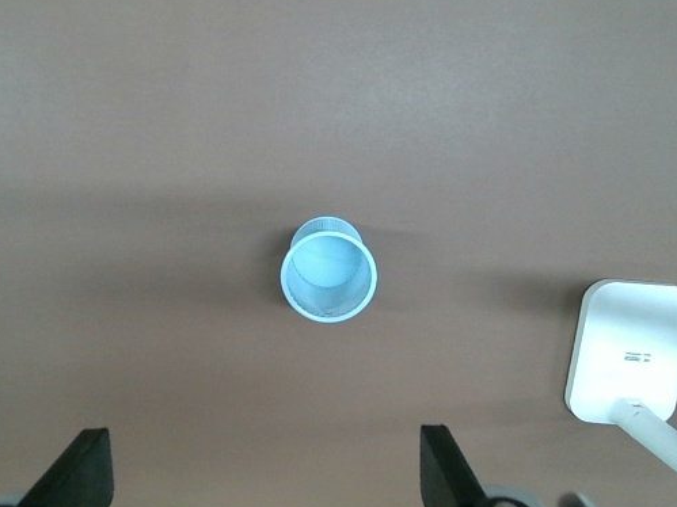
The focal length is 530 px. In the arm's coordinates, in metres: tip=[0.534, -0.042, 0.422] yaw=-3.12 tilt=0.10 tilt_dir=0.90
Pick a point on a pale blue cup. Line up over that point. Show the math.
Pale blue cup: at (329, 270)
Going straight down, the gripper lands at: (306, 240)
Gap right in the image ≈ 0.021 m
Gap up in the image ≈ -0.050 m
Image right, in the arm's axes = (cos(yaw), sin(yaw)) = (cos(-3.12), sin(-3.12)) = (-1.000, -0.022)
Image up, in the arm's axes = (-sin(yaw), cos(yaw)) = (0.022, -1.000)
Move = gap right × image right + gap up × image up = 0.021 × (-1.000, -0.022) + (-0.050) × (0.022, -1.000) = (-0.022, 0.050) m
Goal = tip + move = (0.534, -0.042) + (-0.022, 0.050) = (0.512, 0.008) m
Length of the move = √((-0.022)² + 0.050²) = 0.055 m
Lined up before the move (within 0.02 m)? 0.055 ≥ 0.02, so no
